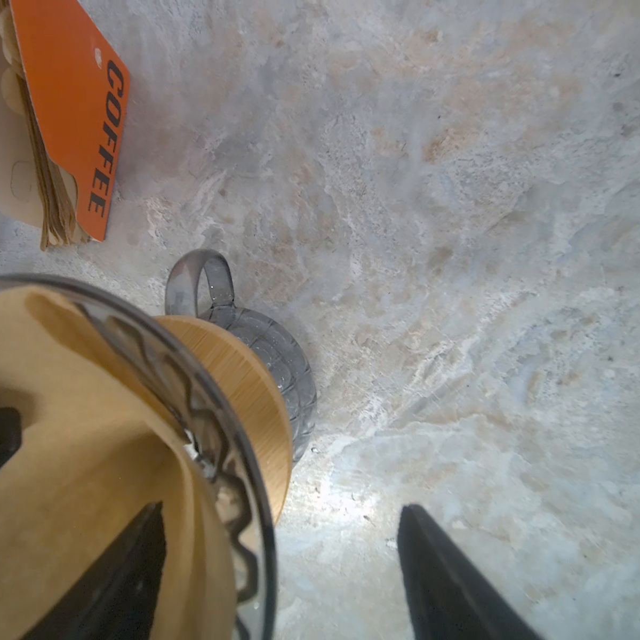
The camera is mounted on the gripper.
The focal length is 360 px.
right of the claw: the wooden collar at (240, 360)?
no

Compute the distance along the gripper's forward axis from the finger tips to the wooden collar at (240, 360).
2.0 in

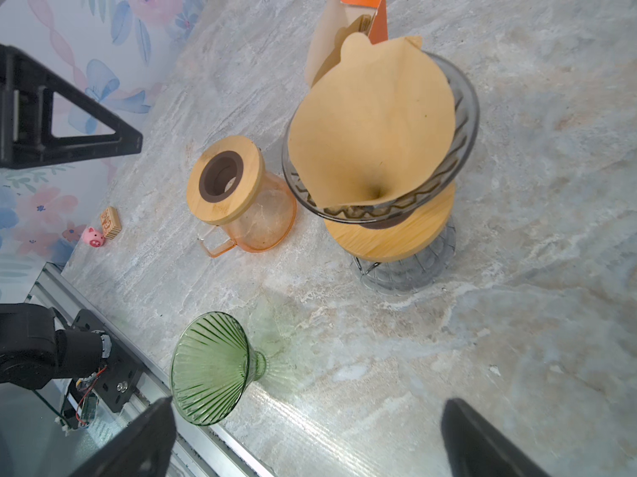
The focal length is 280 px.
right of the claw: the tan coffee filter at (372, 127)?
yes

Compute the distance along the gripper's forward axis from the finger tips to the tan coffee filter at (372, 127).
5.9 in

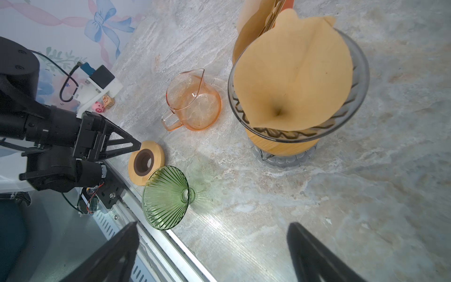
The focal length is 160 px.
right of the claw: the filter at (293, 73)?
yes

Compute the distance along the gripper's forward axis from the finger tips to the dripper at (358, 81).
2.5 in

